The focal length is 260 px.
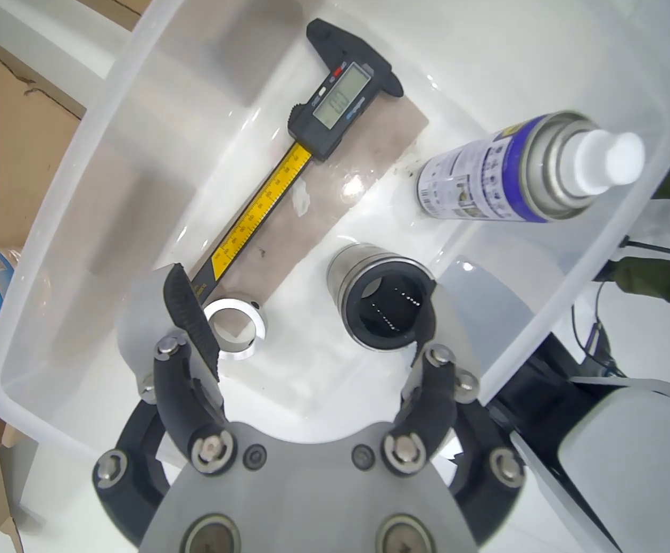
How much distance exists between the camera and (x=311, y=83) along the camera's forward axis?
16.7 cm

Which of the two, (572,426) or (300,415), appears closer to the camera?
(300,415)

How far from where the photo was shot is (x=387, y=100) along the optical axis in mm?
174

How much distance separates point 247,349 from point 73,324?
105 millimetres

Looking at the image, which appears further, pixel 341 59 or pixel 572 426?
pixel 572 426

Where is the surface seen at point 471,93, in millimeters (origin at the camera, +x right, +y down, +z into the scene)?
(98, -131, 181)

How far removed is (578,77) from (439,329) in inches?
9.65

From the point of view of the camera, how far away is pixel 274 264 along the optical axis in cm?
18.9

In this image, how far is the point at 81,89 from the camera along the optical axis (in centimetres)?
15.0

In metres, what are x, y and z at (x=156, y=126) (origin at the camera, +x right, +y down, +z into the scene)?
(-0.078, -0.066, 0.103)

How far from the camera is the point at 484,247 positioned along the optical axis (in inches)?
7.57

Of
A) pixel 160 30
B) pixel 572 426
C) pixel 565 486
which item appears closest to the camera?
pixel 160 30

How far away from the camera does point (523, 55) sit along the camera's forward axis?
0.180m

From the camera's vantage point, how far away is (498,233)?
183 mm

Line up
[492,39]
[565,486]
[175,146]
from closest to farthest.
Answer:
[175,146] → [492,39] → [565,486]

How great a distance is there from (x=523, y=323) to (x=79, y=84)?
1.014 feet

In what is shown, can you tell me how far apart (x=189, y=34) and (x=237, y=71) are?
5.6 cm

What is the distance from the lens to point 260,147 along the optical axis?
0.172m

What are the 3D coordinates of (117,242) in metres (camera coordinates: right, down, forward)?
(-0.118, -0.019, 0.126)

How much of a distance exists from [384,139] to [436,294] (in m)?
0.122

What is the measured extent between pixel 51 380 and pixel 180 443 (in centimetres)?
12.3

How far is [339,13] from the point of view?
0.527 feet

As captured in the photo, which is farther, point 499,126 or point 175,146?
point 499,126
